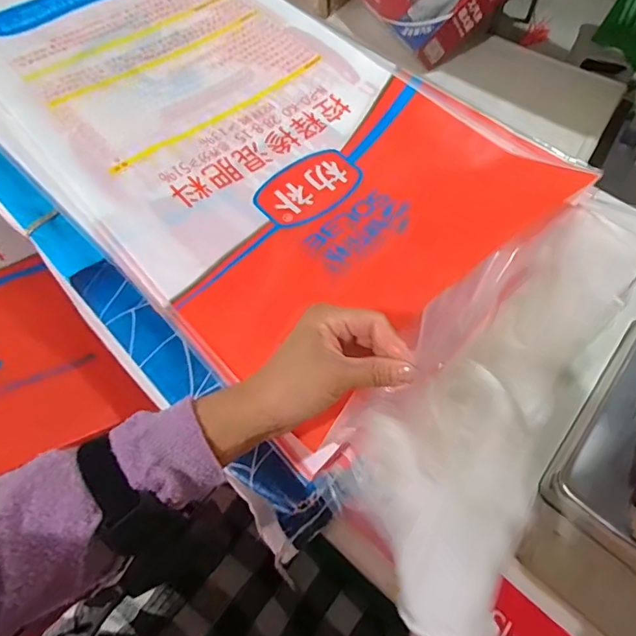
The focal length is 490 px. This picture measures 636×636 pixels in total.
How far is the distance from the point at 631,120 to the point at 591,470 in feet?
4.973

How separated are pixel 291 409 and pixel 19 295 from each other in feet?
1.527

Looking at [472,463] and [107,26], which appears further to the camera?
[107,26]

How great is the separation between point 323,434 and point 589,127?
143.7 centimetres

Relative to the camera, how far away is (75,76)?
66.1cm

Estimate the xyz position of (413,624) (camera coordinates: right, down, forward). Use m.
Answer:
(0.056, 0.171, 0.295)

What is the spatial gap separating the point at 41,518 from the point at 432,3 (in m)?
1.481

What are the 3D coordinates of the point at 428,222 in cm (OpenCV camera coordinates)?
(12.7, -11.2, 53.8)

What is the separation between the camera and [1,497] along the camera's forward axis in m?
0.310

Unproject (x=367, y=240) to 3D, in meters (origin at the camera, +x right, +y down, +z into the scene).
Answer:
(0.058, -0.091, 0.540)

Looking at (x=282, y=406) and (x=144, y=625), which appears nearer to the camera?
(x=282, y=406)

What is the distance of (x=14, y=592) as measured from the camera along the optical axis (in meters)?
0.309

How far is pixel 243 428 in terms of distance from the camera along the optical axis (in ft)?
1.118

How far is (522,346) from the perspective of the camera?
19.79 inches

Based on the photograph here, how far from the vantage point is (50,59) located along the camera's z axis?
67.3 centimetres

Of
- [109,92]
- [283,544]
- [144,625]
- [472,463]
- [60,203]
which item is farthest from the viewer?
[109,92]

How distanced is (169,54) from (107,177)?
0.798ft

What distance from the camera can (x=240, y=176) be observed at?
598 mm

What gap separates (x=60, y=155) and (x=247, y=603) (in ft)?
1.772

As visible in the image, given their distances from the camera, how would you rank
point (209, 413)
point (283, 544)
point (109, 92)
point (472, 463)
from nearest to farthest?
point (472, 463) < point (209, 413) < point (283, 544) < point (109, 92)

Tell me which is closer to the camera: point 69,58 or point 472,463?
point 472,463

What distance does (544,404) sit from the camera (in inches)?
19.34

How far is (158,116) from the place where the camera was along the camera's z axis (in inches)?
24.78
